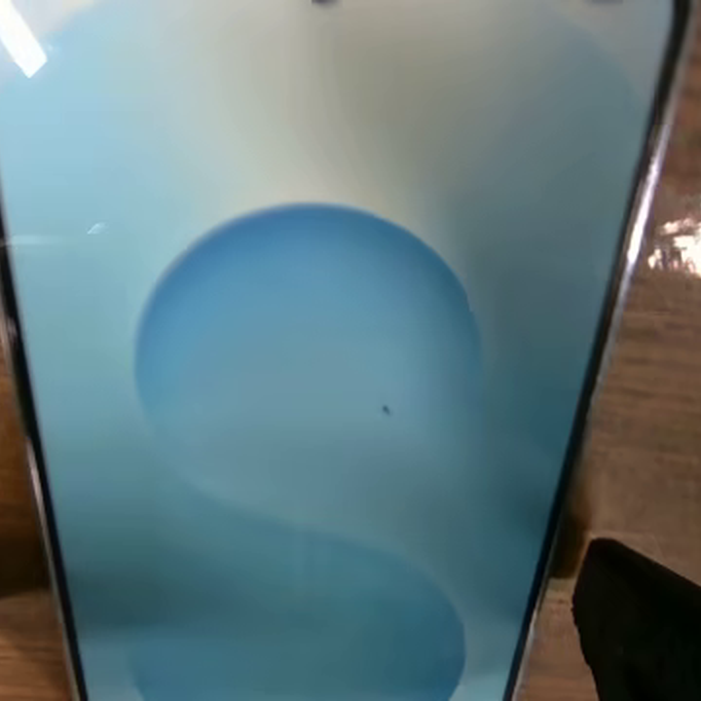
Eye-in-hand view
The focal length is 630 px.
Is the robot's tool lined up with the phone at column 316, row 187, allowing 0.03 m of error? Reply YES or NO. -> NO
